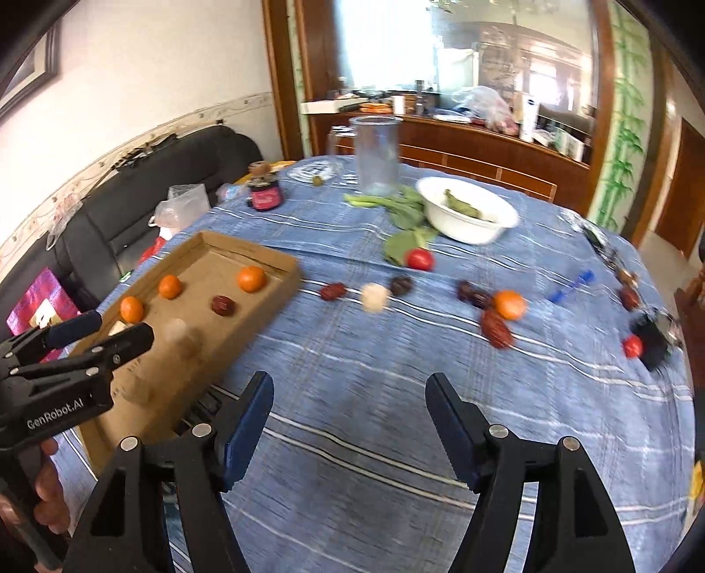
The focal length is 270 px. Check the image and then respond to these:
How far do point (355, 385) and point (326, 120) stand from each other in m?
1.217

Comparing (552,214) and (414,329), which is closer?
(414,329)

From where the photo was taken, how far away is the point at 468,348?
236 mm

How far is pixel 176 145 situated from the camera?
90.3cm

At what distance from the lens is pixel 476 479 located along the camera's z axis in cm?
5.9

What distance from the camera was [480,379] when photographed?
21.3 centimetres

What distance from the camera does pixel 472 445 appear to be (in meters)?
0.067

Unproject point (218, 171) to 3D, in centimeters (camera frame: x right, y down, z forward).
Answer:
(-62.1, -63.2, 107.5)

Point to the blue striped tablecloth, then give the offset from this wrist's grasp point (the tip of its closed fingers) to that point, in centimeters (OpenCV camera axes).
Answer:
[353,353], offset (0.3, 0.8, 11.4)

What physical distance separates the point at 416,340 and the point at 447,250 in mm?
157

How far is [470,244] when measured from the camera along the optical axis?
34.7 centimetres

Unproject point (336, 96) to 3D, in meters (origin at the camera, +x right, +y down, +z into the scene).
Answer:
(-0.053, -0.953, 0.978)

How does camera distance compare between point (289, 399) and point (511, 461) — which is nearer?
point (511, 461)

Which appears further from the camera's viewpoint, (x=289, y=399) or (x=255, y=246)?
(x=255, y=246)

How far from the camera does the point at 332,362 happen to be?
23.8 cm

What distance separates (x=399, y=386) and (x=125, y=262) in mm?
1156

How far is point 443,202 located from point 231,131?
1229 mm

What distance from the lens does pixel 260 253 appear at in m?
0.310
